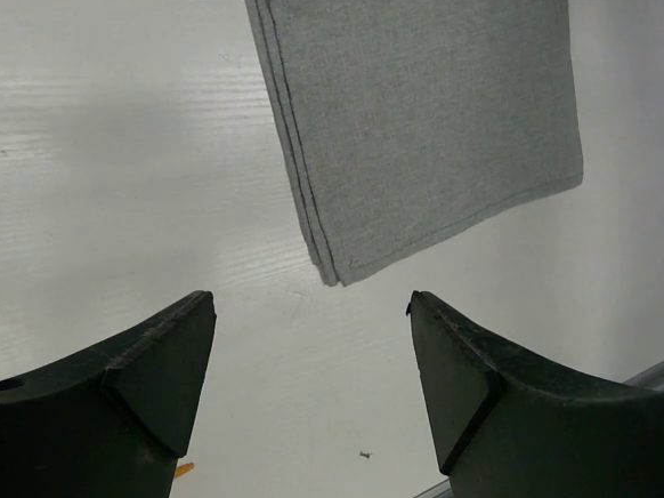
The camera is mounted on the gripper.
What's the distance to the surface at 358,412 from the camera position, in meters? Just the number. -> 0.354
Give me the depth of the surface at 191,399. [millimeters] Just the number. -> 123
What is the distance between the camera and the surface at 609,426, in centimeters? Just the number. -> 4.7
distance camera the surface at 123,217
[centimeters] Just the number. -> 24.3
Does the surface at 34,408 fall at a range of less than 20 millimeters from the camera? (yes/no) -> No
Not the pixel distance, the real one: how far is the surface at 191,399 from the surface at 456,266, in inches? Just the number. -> 11.1
